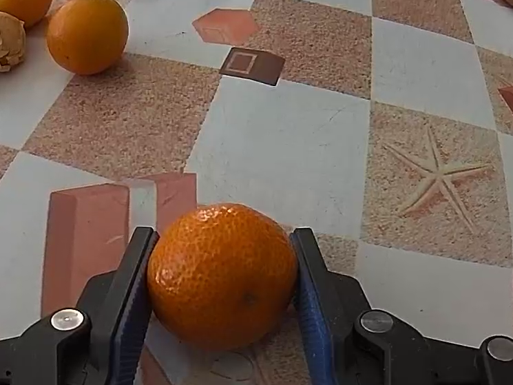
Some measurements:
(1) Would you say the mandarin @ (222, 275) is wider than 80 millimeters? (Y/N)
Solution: N
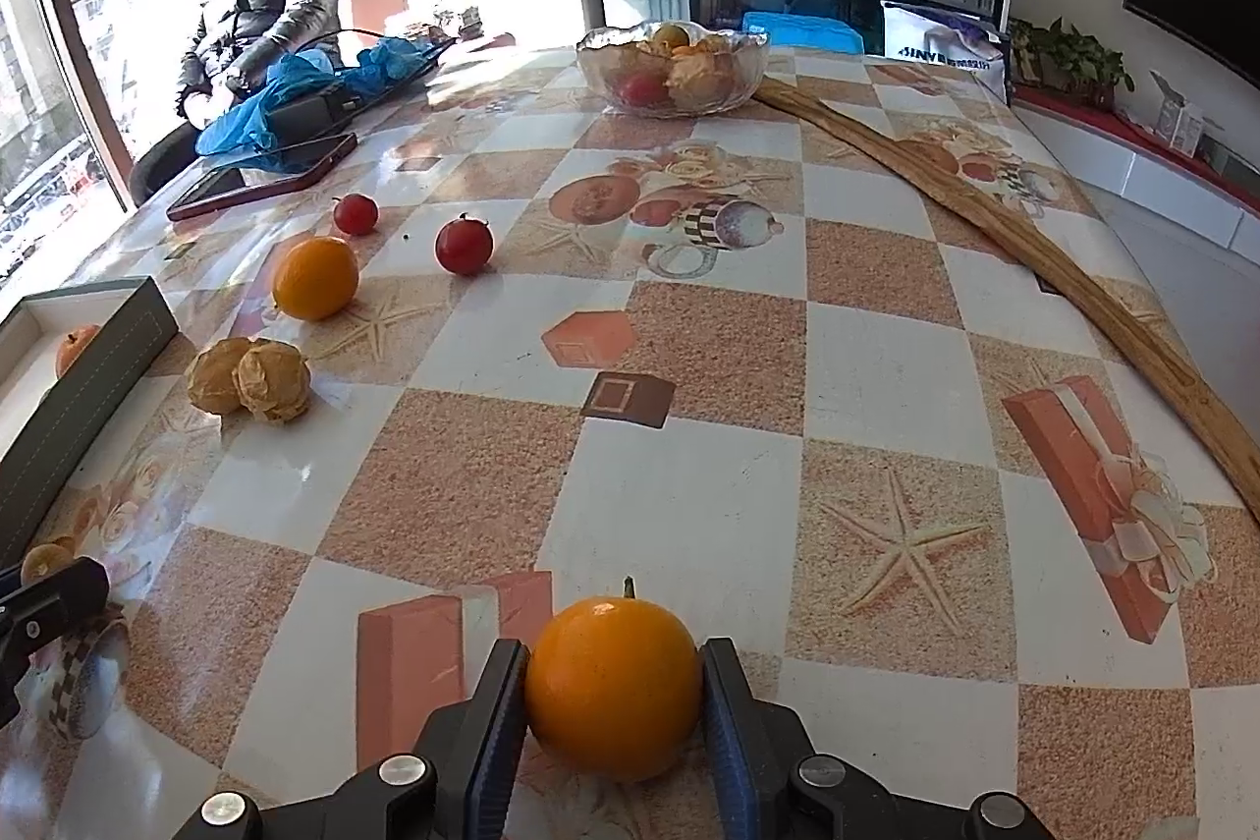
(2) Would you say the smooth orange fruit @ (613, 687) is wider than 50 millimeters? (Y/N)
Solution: N
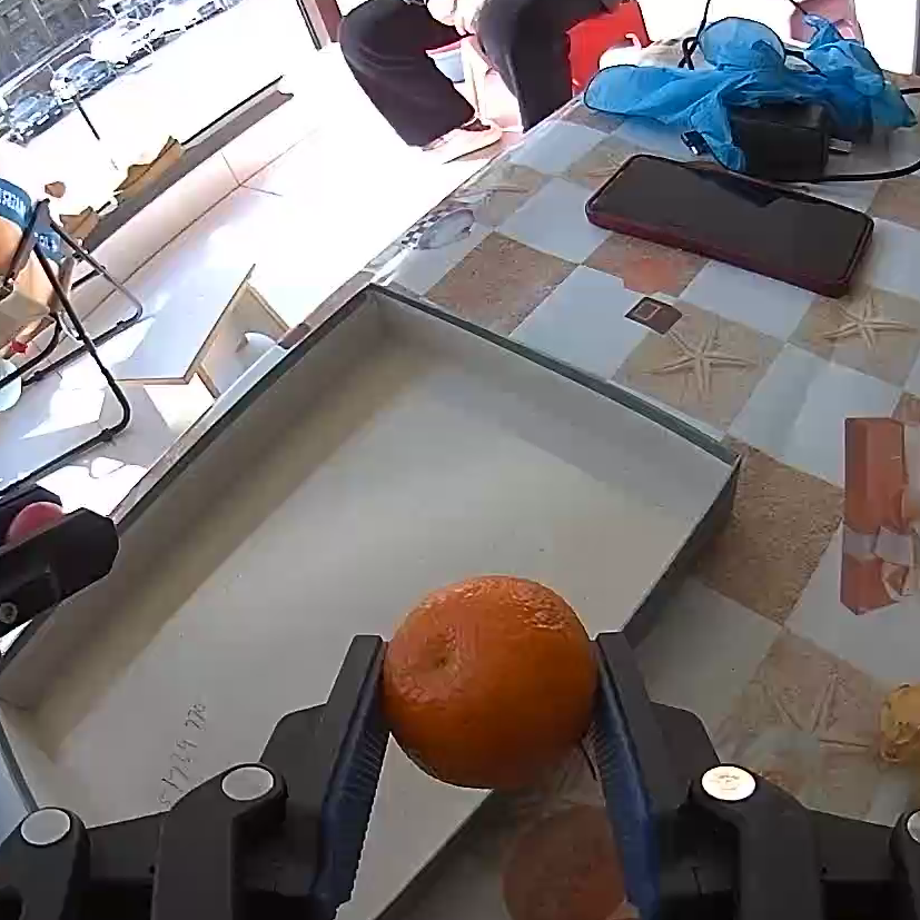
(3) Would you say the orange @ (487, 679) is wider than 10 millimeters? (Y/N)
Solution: Y
